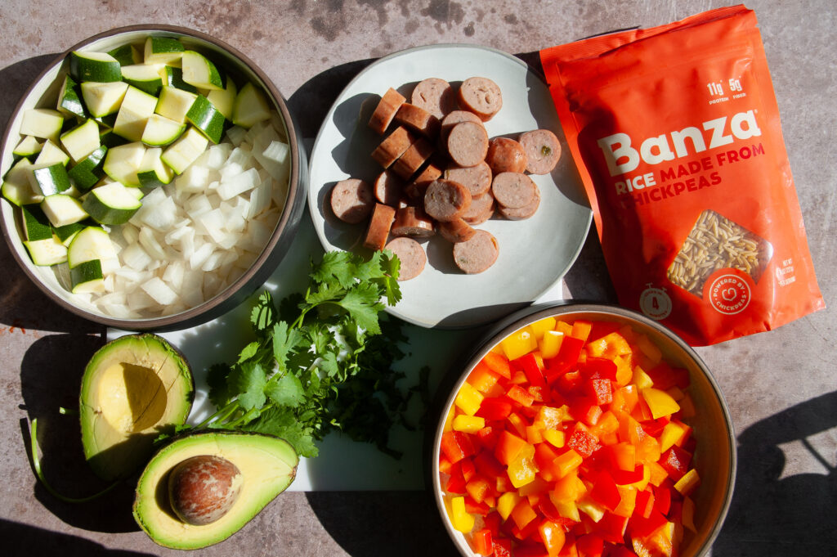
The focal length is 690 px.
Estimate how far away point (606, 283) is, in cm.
49.6
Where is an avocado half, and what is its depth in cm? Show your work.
Location: (252, 493)
Endpoints: (136, 518), (293, 450)
Size in the image = sqrt((293 - 136)^2 + (518 - 450)^2) = 171 px
Physical size ≈ 9.8 cm
Depth = focal length * physical size / size in the image = 690 * 9.8 / 171 = 39.5 cm
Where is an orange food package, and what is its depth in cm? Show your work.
Location: (689, 174)
Endpoints: (633, 31), (749, 333)
Size in the image = sqrt((749 - 633)^2 + (333 - 31)^2) = 324 px
Physical size ≈ 22.1 cm
Depth = focal length * physical size / size in the image = 690 * 22.1 / 324 = 47.1 cm
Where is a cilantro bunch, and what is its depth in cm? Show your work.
Location: (320, 360)
Endpoints: (249, 430), (398, 263)
Size in the image = sqrt((398 - 249)^2 + (430 - 263)^2) = 224 px
Physical size ≈ 14.1 cm
Depth = focal length * physical size / size in the image = 690 * 14.1 / 224 = 43.4 cm
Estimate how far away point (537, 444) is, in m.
0.425
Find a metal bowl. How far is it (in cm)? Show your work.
Location: (701, 423)
Endpoints: (460, 366), (734, 451)
Size in the image = sqrt((734 - 460)^2 + (451 - 366)^2) = 287 px
Physical size ≈ 17.8 cm
Depth = focal length * physical size / size in the image = 690 * 17.8 / 287 = 42.8 cm
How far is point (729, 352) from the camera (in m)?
0.507
